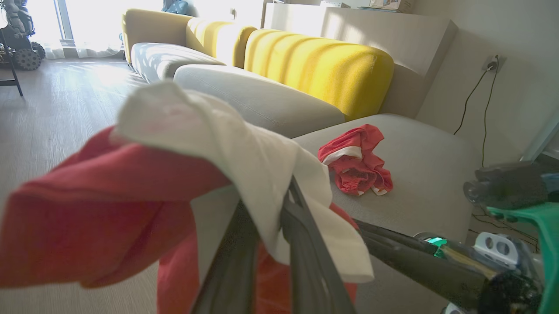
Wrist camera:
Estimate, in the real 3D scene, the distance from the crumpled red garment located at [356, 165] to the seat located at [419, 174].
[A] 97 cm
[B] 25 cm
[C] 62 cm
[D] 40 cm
[B]
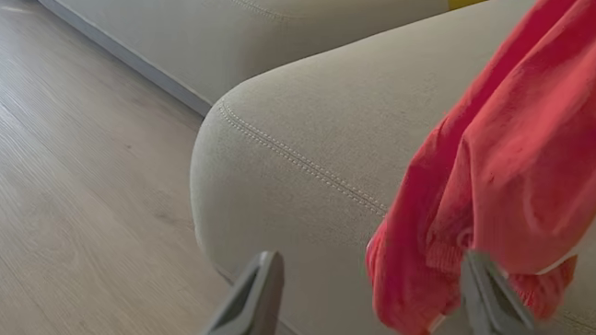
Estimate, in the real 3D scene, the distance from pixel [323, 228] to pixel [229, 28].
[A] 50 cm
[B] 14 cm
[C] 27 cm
[A]
